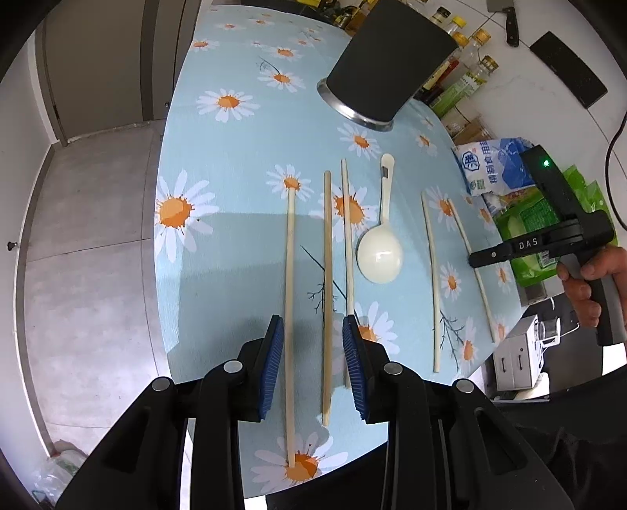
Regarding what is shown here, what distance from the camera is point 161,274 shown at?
122mm

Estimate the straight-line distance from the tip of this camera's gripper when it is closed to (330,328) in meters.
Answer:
0.028

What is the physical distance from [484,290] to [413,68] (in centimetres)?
27.5

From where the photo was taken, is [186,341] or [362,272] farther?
[362,272]

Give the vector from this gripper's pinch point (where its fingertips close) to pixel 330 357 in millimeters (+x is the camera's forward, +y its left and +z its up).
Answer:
(17, -10, -26)

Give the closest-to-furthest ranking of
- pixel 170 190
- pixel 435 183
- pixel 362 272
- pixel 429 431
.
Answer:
pixel 429 431, pixel 170 190, pixel 362 272, pixel 435 183

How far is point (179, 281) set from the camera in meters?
0.126

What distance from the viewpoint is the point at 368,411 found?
66 millimetres

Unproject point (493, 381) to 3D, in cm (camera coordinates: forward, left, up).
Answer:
(144.6, -150.9, -100.8)

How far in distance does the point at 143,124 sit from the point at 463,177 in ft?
5.302

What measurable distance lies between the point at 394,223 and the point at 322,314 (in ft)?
0.374

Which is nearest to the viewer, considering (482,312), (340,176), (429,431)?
(429,431)

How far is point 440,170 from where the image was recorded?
0.303 metres

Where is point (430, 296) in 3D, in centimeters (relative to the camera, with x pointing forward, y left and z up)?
(20.3, -10.6, -3.2)

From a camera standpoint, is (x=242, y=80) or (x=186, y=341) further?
(x=242, y=80)

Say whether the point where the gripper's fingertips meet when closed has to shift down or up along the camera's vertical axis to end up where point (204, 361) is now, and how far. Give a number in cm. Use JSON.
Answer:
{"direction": "down", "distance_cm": 2.1}

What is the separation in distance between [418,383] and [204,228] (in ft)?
0.469

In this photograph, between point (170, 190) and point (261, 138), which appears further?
point (261, 138)

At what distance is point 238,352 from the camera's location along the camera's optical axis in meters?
0.127

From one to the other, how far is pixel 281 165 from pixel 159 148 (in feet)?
4.269

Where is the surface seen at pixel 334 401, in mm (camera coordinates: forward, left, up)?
(138, -12, -89)

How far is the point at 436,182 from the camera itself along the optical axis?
28.4 centimetres

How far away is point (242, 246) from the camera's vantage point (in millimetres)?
150

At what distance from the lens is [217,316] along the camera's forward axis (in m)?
0.129

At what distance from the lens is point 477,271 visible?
25.2cm

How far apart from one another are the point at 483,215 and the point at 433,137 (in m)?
0.158

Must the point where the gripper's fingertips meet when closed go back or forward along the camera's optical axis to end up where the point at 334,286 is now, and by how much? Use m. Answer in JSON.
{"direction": "forward", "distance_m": 0.036}
